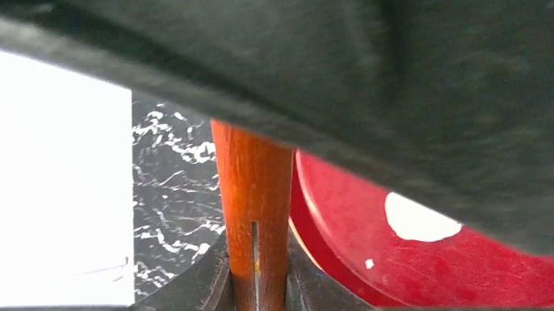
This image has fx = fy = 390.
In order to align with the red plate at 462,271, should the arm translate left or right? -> right
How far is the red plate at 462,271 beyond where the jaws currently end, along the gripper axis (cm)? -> 6.3 cm
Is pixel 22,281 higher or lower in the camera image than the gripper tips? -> lower
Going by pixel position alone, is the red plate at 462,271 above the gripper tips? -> no
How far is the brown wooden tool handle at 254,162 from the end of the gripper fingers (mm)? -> 83 mm
